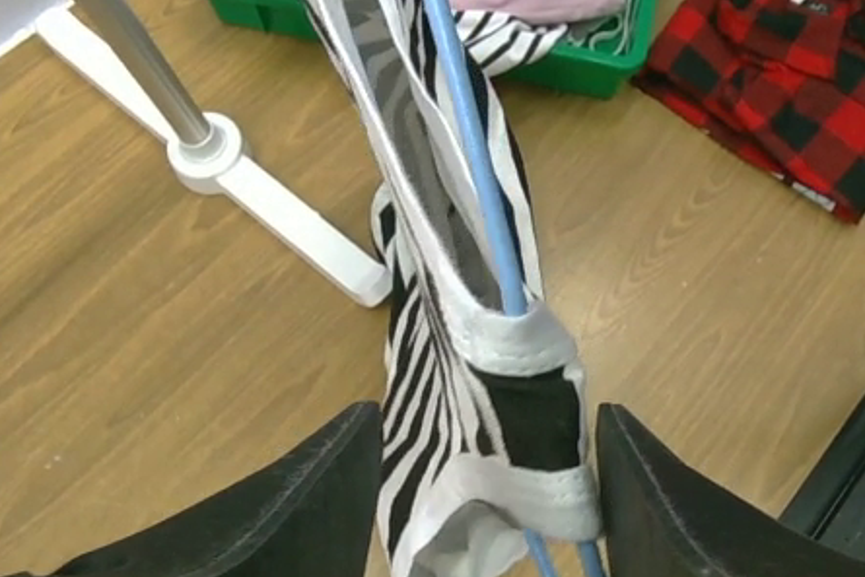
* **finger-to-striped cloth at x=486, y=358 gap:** 17 mm
